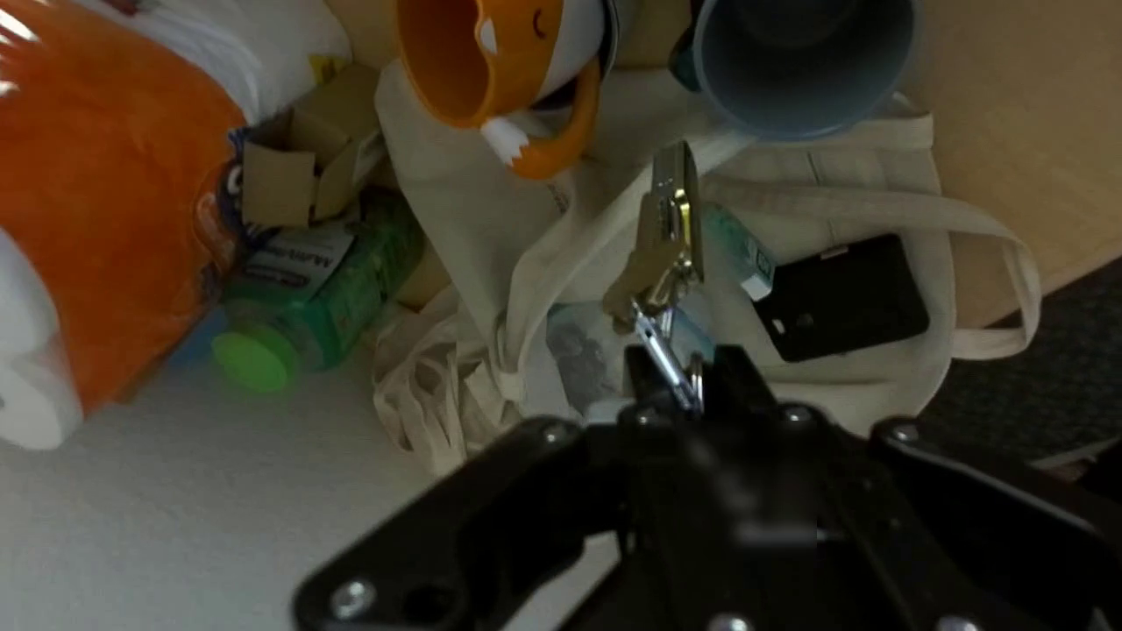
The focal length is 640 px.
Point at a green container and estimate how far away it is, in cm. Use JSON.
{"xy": [309, 292], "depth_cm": 45.5}
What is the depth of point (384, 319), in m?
0.67
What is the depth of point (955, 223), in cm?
41.8
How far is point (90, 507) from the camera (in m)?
0.52
